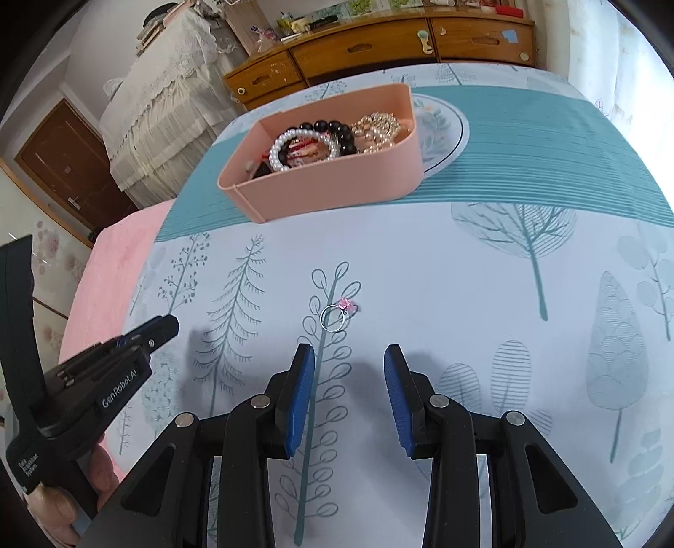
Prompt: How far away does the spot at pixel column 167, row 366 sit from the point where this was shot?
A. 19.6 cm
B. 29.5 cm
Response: A.

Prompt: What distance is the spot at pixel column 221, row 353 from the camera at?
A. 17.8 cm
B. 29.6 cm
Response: A.

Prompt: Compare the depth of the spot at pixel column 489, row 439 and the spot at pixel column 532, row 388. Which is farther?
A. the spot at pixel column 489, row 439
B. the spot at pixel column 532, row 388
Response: B.

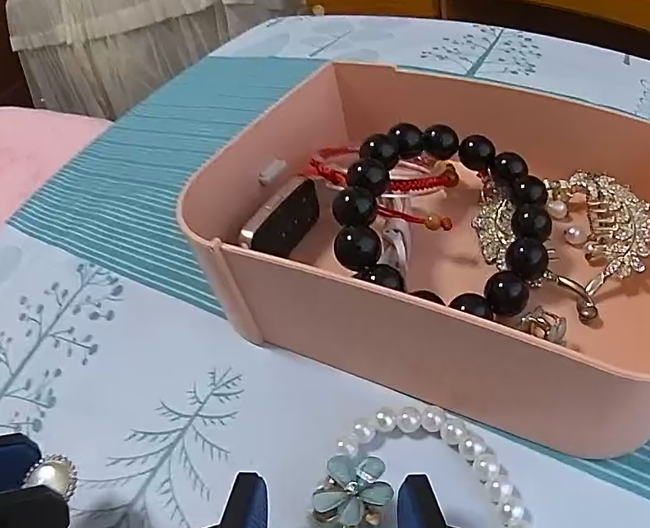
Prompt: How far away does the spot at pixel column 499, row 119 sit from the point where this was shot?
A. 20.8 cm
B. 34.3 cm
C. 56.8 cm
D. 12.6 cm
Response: A.

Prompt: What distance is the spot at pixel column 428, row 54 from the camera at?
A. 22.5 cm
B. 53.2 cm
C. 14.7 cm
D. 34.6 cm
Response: D.

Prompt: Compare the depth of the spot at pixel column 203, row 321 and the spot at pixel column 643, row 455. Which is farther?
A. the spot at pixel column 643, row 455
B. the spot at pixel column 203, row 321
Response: B.

